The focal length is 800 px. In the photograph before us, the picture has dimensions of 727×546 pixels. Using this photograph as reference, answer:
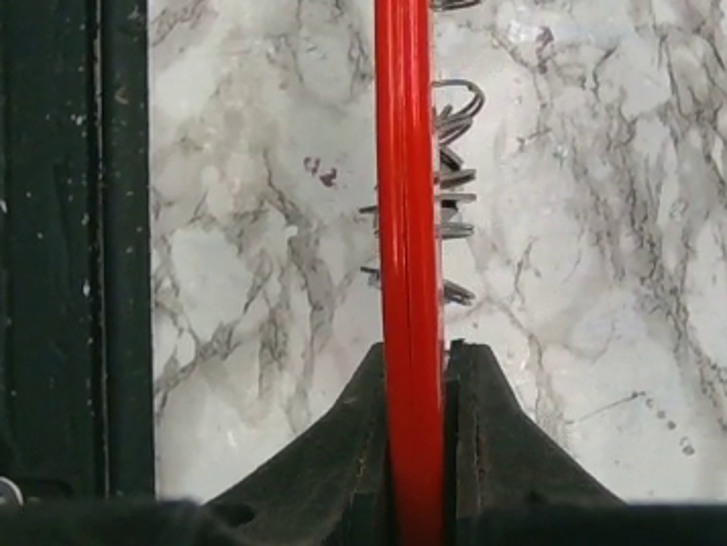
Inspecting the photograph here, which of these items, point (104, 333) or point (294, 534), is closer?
point (294, 534)

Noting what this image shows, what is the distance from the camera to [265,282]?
0.423m

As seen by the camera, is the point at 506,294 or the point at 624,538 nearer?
the point at 624,538

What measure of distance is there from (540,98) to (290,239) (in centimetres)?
15.0

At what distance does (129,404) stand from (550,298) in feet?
0.733

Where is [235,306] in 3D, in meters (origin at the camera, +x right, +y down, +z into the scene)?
(-0.065, 0.017, 0.424)

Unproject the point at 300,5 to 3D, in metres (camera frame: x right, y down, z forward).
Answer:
(-0.032, -0.141, 0.426)

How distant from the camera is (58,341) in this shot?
43.5cm

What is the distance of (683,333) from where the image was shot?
39.9 centimetres

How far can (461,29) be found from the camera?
41.7 cm

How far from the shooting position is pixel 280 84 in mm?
426

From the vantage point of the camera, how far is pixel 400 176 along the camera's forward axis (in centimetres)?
8.8

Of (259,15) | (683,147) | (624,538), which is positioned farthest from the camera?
(259,15)

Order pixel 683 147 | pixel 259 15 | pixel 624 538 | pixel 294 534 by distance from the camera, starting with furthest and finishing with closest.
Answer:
pixel 259 15 → pixel 683 147 → pixel 294 534 → pixel 624 538

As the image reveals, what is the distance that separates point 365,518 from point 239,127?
0.369 metres

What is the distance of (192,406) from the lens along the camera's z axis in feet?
1.394

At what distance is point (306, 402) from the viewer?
0.419m

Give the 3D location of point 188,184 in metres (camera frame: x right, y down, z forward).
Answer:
(-0.089, -0.046, 0.429)

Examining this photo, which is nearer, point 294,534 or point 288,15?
point 294,534

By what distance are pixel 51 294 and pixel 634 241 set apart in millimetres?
304

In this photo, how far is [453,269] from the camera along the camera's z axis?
0.413 metres

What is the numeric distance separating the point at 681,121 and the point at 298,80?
203 millimetres

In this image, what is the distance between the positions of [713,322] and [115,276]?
31.3 centimetres
